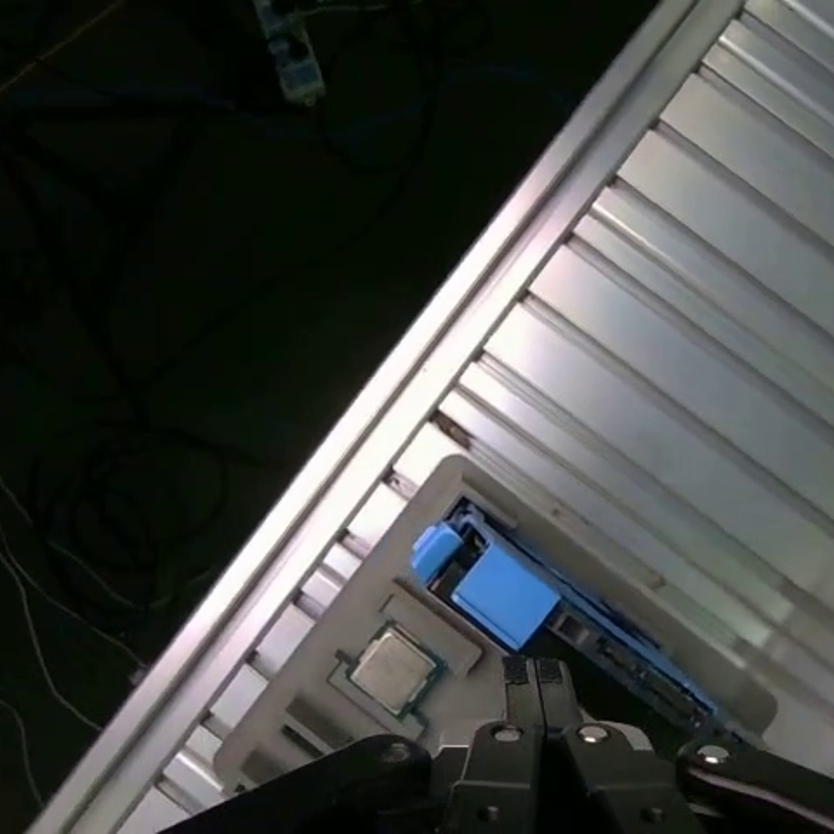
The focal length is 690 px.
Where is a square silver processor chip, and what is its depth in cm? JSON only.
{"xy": [393, 669], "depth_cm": 34.1}
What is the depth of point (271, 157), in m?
1.220
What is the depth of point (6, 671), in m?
1.202
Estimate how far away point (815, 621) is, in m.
0.364
